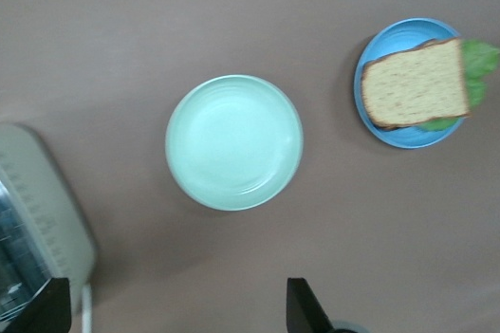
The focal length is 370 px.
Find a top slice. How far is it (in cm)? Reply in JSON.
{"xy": [412, 87], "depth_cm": 54.8}
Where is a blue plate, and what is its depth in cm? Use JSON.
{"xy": [403, 35], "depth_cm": 57.3}
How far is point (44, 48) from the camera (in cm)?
51.0
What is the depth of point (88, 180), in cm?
54.0
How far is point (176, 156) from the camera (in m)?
0.54
